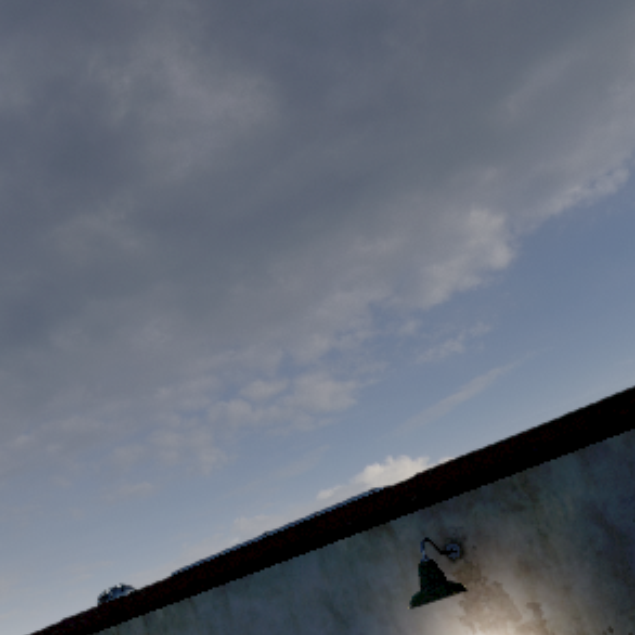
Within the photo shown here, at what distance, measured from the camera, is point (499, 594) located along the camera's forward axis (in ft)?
16.6

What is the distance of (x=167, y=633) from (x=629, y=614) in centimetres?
467

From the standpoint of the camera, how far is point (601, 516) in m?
4.75

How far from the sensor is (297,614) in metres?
6.11

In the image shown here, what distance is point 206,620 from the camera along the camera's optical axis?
265 inches

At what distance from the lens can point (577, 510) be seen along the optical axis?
4851 mm

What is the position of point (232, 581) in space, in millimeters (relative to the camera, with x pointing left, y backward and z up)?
(834, -6620, -2637)

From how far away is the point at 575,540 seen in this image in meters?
4.82

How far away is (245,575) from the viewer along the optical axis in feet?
21.2

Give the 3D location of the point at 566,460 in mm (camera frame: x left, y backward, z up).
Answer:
(-1831, -4960, -1077)

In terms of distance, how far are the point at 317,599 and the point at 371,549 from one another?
0.75 m

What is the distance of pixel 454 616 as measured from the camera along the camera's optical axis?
5.25 meters

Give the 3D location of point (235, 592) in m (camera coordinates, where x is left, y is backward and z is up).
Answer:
(0.81, -6.58, -2.73)

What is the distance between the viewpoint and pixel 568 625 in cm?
474

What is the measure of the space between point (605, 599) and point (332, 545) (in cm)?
234
